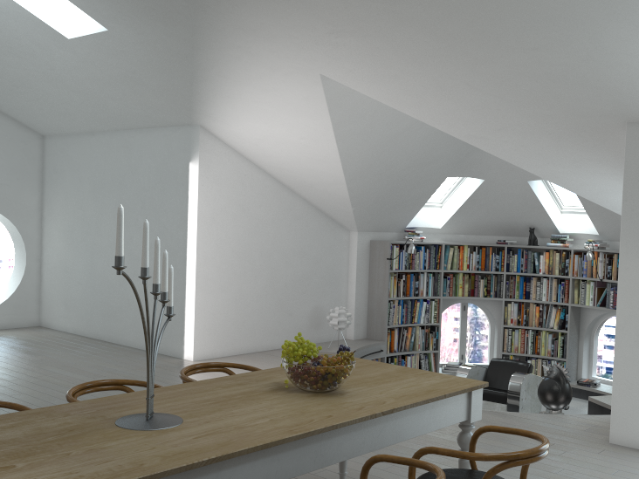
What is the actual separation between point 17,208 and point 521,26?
7781 millimetres

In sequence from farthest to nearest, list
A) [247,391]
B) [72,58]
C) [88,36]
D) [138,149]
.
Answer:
[138,149] → [72,58] → [88,36] → [247,391]

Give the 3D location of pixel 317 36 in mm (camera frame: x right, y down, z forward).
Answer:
(-14, -1575, 6032)

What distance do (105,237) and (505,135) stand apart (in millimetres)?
5448

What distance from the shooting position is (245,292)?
918 cm

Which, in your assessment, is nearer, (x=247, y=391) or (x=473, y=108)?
(x=247, y=391)

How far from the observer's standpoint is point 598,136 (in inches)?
239

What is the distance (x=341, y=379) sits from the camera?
12.0ft

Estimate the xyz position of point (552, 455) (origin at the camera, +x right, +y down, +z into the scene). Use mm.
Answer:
(1675, 1553, 5468)

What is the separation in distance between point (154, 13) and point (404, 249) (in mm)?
5256

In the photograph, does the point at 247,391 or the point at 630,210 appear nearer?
the point at 247,391

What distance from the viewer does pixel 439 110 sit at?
21.4 ft

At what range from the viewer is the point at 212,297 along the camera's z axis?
8816 millimetres

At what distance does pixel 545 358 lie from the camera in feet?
35.1

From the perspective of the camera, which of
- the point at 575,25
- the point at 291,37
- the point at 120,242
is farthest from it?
the point at 291,37

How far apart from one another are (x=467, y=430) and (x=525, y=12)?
105 inches

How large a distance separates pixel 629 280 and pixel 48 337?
7.25 metres

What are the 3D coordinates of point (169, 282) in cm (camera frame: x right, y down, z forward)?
(-65, 19, 342)

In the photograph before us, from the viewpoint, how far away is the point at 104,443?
9.30 ft

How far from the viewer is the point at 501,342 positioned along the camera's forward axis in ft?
35.9

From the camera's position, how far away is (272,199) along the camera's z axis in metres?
9.44

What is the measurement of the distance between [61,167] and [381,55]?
19.7ft

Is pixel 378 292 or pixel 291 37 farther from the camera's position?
pixel 378 292
